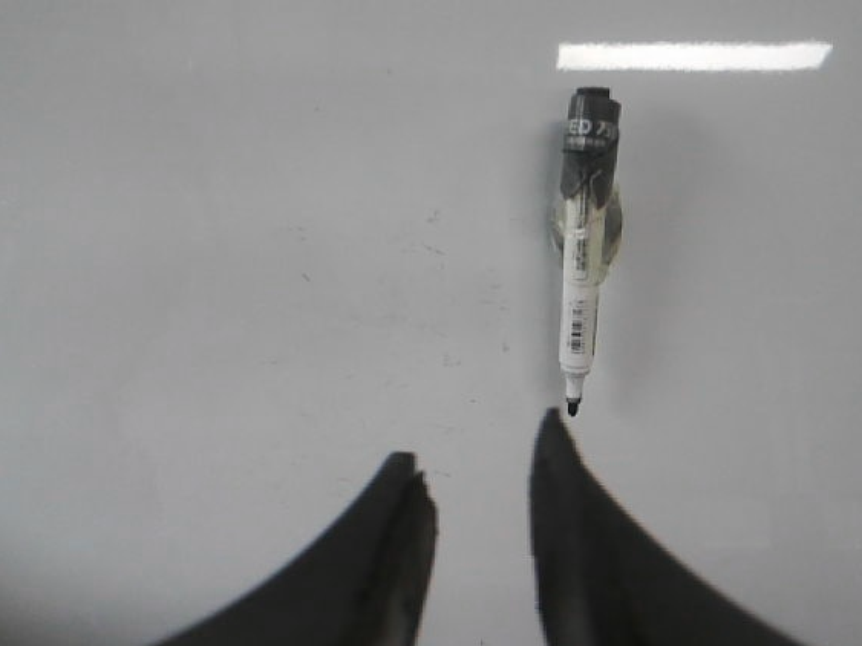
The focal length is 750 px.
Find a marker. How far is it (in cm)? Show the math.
Location: (588, 213)
Endpoints: (587, 88), (587, 374)
Size in pixels = 374 - 88 = 286 px
Actual size: about 11.4 cm
Distance = focal length * actual size / size in pixels = 750 * 11.4 / 286 = 29.9 cm
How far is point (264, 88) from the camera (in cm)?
30.1
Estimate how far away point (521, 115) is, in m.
0.303
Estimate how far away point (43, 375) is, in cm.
34.2
